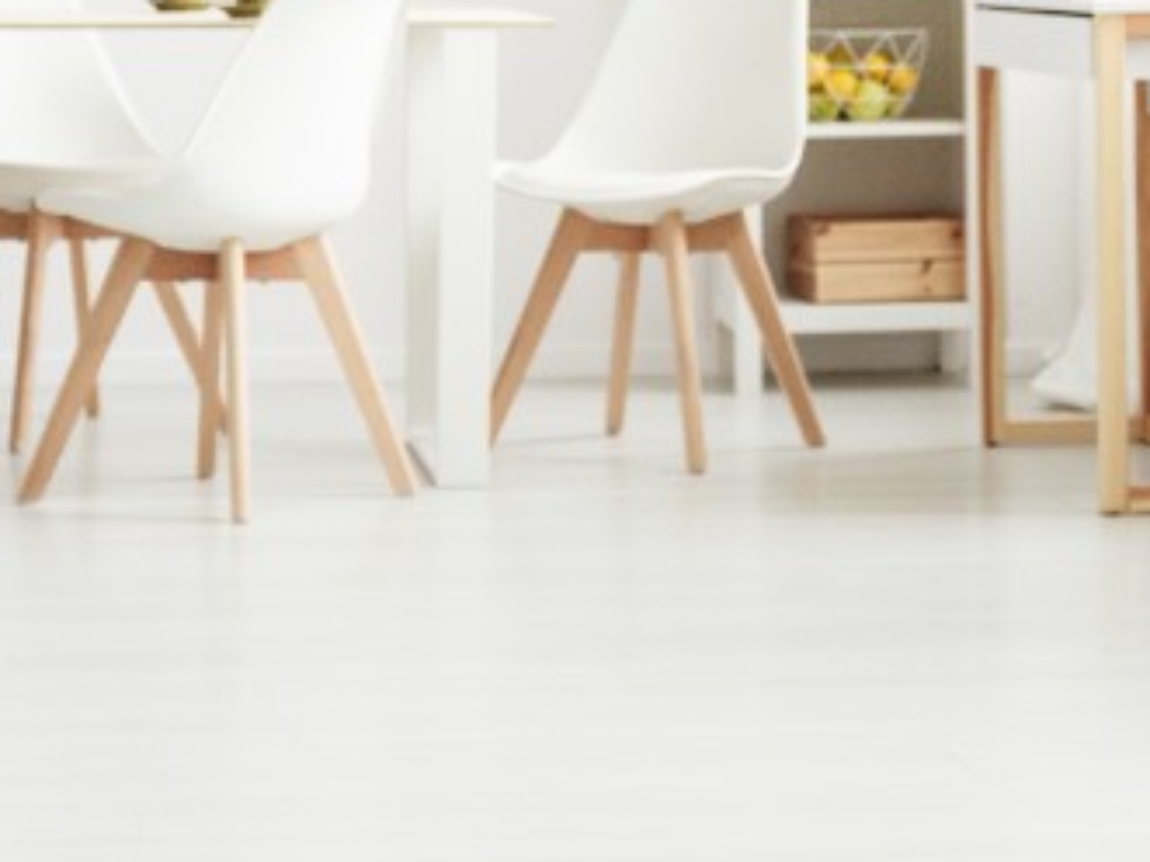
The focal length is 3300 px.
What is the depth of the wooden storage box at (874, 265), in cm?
627.0
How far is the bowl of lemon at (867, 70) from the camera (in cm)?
623.4
